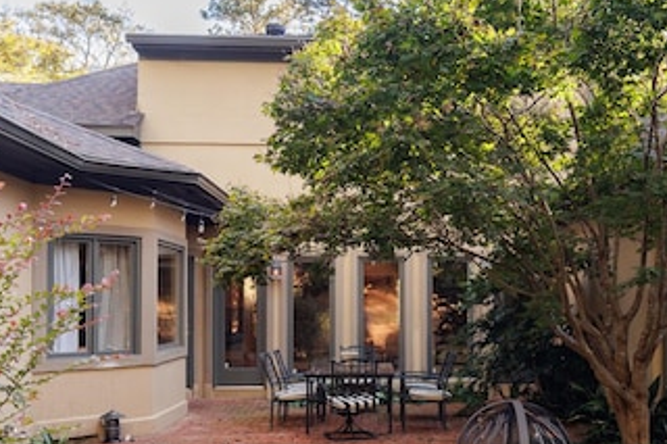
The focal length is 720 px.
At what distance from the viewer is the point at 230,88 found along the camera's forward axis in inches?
553

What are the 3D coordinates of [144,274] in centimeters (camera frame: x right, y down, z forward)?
(-225, 66, 914)

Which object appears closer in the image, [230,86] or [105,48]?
[230,86]

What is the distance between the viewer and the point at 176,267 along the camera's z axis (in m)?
10.4

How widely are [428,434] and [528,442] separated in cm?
473

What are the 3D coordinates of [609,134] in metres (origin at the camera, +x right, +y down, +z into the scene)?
(2.43, -0.78, 6.14)

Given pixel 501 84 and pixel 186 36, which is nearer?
pixel 501 84

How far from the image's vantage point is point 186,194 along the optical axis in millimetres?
10091

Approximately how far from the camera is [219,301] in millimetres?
13589

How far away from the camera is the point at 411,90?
567 centimetres

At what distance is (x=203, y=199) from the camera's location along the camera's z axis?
34.6 feet

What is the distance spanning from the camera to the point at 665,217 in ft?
19.8

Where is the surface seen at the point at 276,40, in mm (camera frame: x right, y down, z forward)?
(-984, -3294, 13812)

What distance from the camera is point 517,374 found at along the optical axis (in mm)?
8834

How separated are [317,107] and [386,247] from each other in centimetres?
164

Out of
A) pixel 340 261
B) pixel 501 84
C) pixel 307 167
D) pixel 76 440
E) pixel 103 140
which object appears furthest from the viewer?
pixel 340 261

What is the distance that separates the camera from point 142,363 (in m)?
9.00

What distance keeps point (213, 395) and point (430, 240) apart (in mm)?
7371

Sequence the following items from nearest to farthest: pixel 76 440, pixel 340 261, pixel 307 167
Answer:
pixel 307 167 < pixel 76 440 < pixel 340 261

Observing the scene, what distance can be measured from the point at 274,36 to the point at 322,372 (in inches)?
272

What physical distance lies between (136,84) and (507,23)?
1095cm

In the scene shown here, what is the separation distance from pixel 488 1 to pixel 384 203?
6.85 ft

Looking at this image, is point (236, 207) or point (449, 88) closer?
point (449, 88)
